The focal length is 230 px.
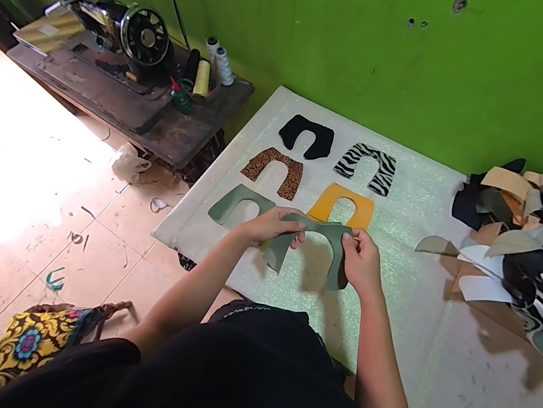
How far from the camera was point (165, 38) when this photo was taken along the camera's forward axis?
696mm

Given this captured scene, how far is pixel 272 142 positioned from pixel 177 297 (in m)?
0.497

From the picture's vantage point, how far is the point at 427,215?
0.622 meters

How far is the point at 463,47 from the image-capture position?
451mm

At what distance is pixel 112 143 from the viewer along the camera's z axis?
1682 millimetres

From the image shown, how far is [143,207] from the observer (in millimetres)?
1462

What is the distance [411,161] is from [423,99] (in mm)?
176

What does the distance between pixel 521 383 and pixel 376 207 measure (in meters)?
0.452

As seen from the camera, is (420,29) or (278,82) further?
(278,82)

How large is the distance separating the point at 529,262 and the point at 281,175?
0.539m

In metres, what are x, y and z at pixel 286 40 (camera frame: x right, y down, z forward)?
(0.043, -0.464, 0.664)

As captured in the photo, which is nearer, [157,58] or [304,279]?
[304,279]

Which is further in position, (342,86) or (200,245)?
(342,86)

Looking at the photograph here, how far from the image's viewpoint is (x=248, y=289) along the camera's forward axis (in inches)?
22.01

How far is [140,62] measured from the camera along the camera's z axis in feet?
2.215

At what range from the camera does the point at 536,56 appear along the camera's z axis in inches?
16.29

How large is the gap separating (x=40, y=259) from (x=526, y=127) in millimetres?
2138

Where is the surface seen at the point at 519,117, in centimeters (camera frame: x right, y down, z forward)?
(53.2, -18.6, 50.2)

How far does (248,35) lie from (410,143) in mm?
585

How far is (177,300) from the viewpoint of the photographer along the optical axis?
0.360 metres

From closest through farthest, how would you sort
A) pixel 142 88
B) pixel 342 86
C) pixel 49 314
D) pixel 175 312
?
pixel 175 312 < pixel 342 86 < pixel 142 88 < pixel 49 314

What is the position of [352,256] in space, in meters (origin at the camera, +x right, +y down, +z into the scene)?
(0.133, 0.085, 0.383)

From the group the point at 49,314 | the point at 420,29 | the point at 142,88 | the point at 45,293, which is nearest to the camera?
the point at 420,29
